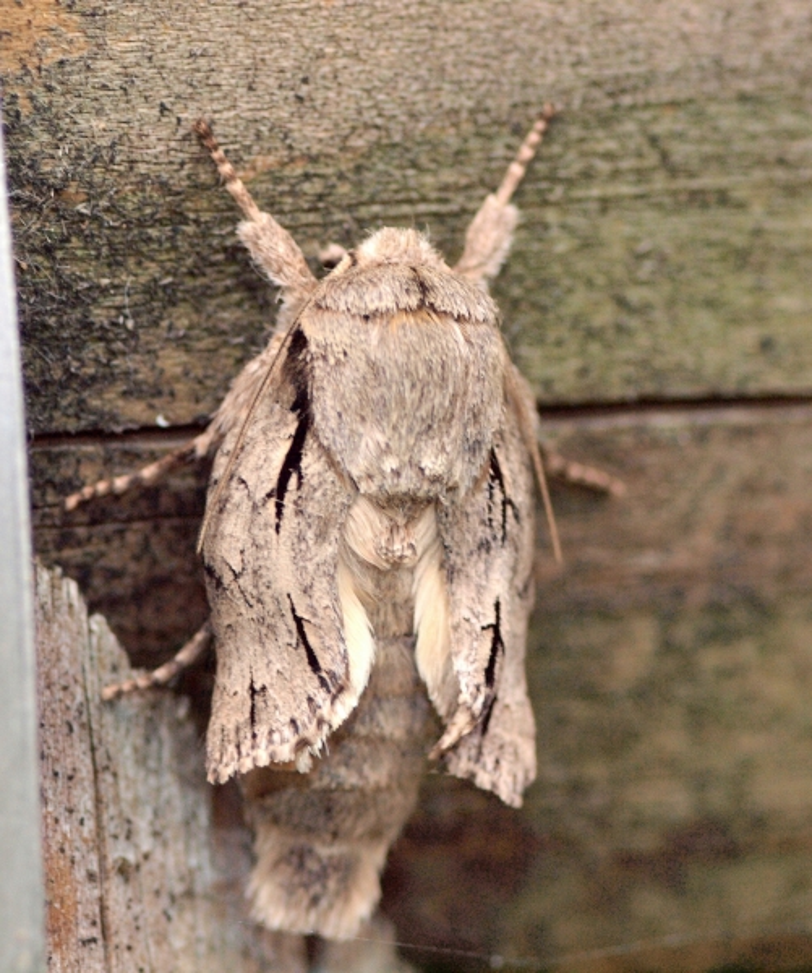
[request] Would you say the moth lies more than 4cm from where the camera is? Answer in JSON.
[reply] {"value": true}
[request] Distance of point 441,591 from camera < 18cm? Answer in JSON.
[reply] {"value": true}
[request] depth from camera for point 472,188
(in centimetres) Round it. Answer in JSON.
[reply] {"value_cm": 9}
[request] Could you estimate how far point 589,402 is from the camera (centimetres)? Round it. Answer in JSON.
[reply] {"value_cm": 10}
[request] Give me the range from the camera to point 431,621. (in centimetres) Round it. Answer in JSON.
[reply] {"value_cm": 8}
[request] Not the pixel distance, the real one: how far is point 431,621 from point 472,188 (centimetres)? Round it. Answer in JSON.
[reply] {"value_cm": 3}
